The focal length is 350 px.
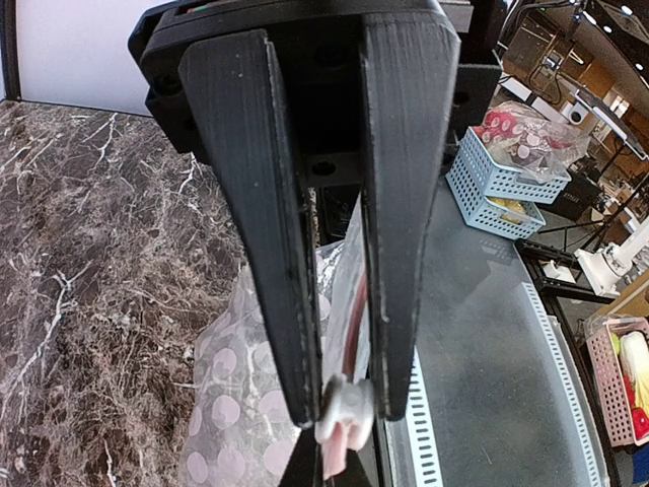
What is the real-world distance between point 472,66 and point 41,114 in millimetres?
747

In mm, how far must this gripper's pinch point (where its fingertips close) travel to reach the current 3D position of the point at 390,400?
29

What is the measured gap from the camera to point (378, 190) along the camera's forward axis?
0.214ft

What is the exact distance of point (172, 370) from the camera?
328mm

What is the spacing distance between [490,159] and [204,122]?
0.66 meters

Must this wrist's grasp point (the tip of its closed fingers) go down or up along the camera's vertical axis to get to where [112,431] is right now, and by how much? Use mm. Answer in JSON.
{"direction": "down", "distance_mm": 125}

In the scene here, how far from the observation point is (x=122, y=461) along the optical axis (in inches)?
9.74

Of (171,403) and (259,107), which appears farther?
(171,403)

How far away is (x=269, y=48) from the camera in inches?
2.52

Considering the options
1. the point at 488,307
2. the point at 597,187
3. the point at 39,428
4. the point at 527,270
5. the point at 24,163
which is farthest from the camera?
the point at 597,187

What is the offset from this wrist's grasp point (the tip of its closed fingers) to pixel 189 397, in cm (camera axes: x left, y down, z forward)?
(13.1, 10.0, 22.2)

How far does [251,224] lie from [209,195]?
0.47m

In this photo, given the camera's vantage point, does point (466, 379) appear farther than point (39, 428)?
Yes

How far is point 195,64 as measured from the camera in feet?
0.21

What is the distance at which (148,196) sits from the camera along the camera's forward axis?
469 mm

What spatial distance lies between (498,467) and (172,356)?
0.44 m

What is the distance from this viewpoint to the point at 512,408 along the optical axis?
0.43m

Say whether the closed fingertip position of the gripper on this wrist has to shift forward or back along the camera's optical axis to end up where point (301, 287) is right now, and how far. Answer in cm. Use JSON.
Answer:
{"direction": "back", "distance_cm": 2.3}

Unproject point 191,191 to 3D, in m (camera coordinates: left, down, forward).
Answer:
(0.191, -0.082, 0.507)

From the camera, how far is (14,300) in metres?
0.29

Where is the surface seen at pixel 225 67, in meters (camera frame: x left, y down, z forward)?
(0.019, -0.037, 0.065)

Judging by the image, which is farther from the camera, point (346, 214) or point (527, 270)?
point (527, 270)

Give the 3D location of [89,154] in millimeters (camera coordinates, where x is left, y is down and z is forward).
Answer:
(376, -150, 482)

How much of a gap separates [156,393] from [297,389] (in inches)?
11.97

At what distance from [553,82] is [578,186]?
10.630 feet

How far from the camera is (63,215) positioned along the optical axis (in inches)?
15.48

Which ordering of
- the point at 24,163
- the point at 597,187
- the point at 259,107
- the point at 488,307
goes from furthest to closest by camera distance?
the point at 597,187 → the point at 488,307 → the point at 24,163 → the point at 259,107
